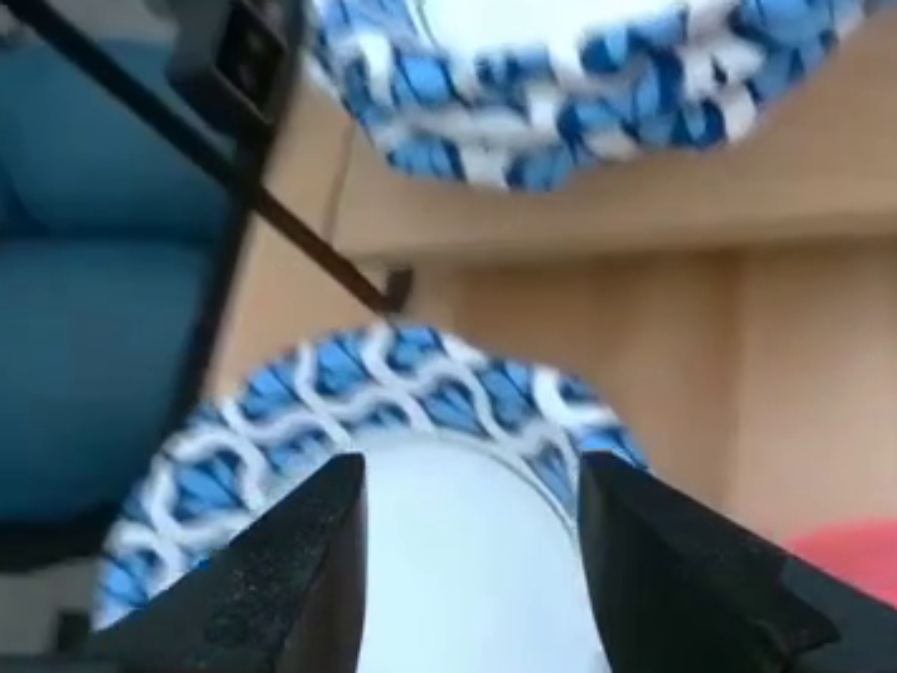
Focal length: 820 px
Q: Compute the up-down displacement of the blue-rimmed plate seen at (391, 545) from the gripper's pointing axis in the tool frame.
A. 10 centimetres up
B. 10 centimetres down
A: B. 10 centimetres down
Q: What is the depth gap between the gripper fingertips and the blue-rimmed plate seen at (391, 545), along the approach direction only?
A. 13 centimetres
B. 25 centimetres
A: A. 13 centimetres
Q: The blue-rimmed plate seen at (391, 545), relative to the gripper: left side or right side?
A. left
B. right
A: A. left
